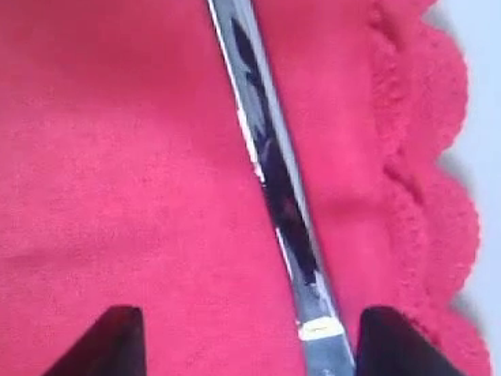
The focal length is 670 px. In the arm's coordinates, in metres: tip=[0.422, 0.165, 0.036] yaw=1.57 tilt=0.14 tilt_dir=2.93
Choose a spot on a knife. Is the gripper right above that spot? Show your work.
Knife: pixel (270, 162)
Spot straight below the gripper: (245, 260)
Offset right in the picture ≈ 0.005 m
Offset up in the picture ≈ 0.025 m
Picture right, in the arm's axes = (cos(yaw), sin(yaw)) = (cos(1.57), sin(1.57)) = (0.001, 1.000)
Picture up, in the arm's axes = (-sin(yaw), cos(yaw)) = (-1.000, 0.001)
Move = offset right * picture right + offset up * picture up = 0.005 * (0.001, 1.000) + 0.025 * (-1.000, 0.001) = (-0.025, 0.005) m
New position = tip + move = (0.422, 0.165) + (-0.025, 0.005) = (0.397, 0.170) m
Length of the move = sqrt((-0.025)^2 + 0.005^2) = 0.025 m
Lined up (within 0.02 m)? 0.025 >= 0.02, so no
